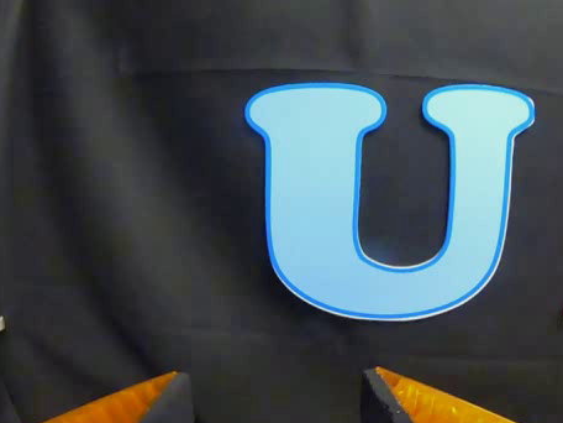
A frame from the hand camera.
between the point at [63, 73] and the point at [511, 42] which is further from camera The point at [63, 73].
Could you estimate how far the point at [429, 141] is from the camera? Roughly is fine. 41 cm.
If I'm looking through this camera, how far away is the point at [515, 150]? Roughly is fine. 38 cm.
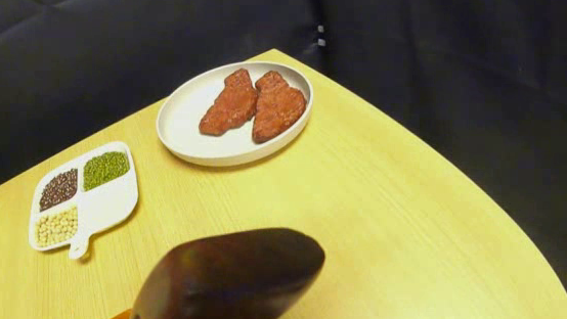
between the point at [223, 6] and the point at [108, 263] which is further from camera The point at [223, 6].
Could you estimate how far the point at [183, 191] is from the camera? Roughly is fine. 33 cm.
If I'm looking through this camera, how far away is the point at [326, 213]? Roughly is fine. 28 cm.
